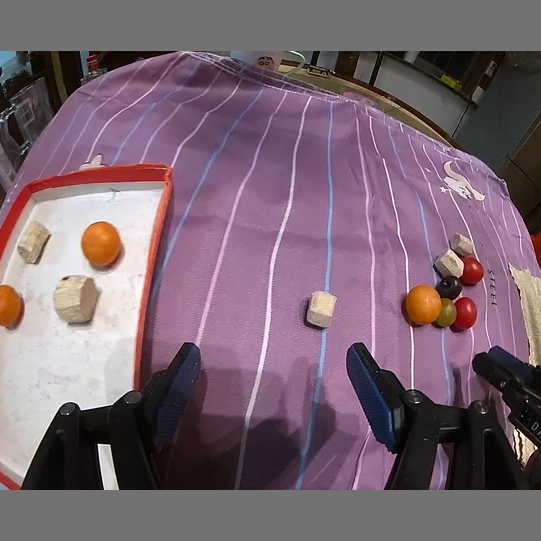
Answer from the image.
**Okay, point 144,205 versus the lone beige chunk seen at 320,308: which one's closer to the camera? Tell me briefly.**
Looks like the lone beige chunk seen at 320,308.

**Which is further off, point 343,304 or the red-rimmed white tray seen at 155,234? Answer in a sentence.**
That would be point 343,304.

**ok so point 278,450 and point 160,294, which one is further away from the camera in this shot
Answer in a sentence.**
Point 160,294, it's more distant.

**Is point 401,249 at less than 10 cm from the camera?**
no

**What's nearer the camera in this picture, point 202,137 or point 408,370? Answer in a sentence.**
Point 408,370 sits closer.

